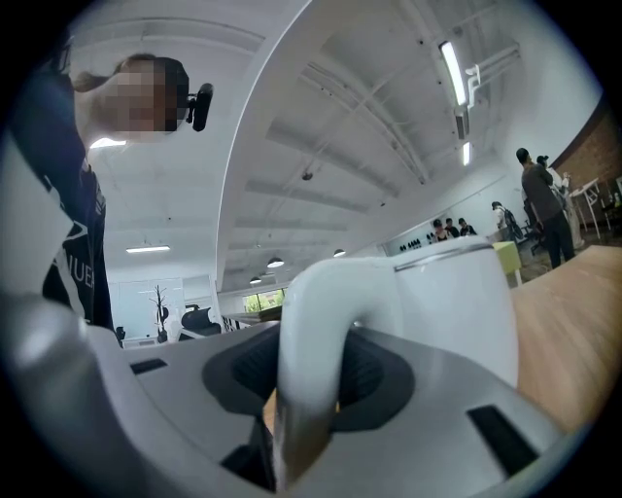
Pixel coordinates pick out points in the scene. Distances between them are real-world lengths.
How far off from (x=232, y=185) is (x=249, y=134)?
1.828 feet

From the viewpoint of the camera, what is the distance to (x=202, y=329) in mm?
973

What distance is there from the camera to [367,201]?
5.597 m

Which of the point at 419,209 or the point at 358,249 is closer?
the point at 419,209

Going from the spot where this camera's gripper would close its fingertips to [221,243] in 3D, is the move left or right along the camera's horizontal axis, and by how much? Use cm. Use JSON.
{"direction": "left", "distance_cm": 158.6}

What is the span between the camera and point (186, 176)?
2.325 m

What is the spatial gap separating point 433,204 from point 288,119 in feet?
18.405

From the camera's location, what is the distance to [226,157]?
2341 mm

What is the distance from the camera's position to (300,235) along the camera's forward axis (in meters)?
6.596

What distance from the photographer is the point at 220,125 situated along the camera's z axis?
5.664 ft

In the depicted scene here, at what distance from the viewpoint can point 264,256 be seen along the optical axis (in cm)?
696.5

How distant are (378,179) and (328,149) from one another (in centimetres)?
227.1

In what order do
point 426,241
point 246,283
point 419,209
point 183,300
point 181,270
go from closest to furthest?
point 183,300
point 181,270
point 419,209
point 426,241
point 246,283

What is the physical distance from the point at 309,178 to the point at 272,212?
2.482 metres

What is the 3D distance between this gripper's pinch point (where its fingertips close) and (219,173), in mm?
3628

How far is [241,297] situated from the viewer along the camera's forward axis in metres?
7.289

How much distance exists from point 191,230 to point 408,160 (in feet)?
21.969

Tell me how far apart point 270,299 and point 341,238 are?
512.4 cm

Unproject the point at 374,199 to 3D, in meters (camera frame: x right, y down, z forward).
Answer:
(2.505, -2.027, 5.562)

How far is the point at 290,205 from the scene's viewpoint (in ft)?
14.970

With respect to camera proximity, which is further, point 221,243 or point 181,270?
point 181,270

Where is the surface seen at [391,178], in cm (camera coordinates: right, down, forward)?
(263.2, -240.3, 433.4)

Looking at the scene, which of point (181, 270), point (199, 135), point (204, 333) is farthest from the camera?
point (181, 270)

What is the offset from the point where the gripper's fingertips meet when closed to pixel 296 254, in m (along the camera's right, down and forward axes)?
(-0.883, 0.214, 7.774)

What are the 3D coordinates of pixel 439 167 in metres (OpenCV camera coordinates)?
(4.546, -2.940, 3.874)

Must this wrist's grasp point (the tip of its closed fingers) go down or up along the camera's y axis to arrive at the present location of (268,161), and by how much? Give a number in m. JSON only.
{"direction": "up", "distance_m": 1.952}

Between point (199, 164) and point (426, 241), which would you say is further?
point (426, 241)
